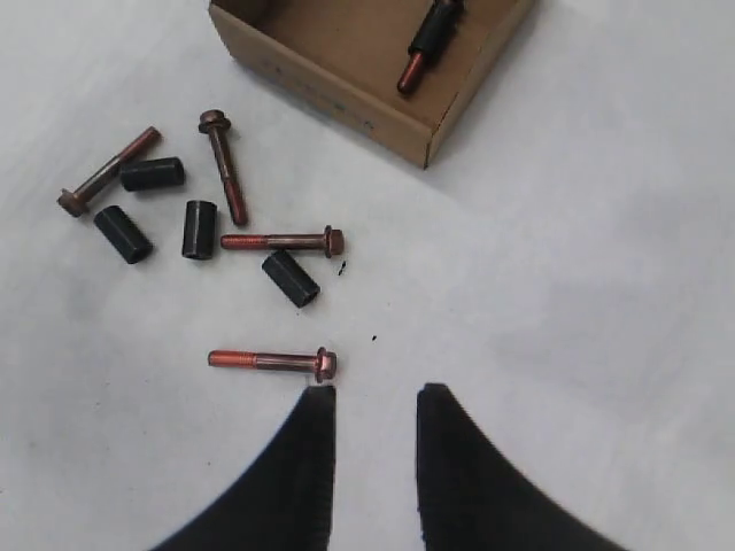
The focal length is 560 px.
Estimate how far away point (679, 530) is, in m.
0.30
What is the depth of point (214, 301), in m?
0.33
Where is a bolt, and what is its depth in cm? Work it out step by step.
Pixel: (215, 125)
Edges: (212, 111), (231, 216)
Apparent size = √((231 − 212)² + (216 − 111)²) = 107 px
Real size ≈ 6.5 cm
Distance = focal length × real size ÷ apparent size = 560 × 6.5 ÷ 107 = 34.0 cm
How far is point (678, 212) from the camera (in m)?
0.34
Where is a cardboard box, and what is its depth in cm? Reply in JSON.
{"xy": [335, 52], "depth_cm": 36.4}
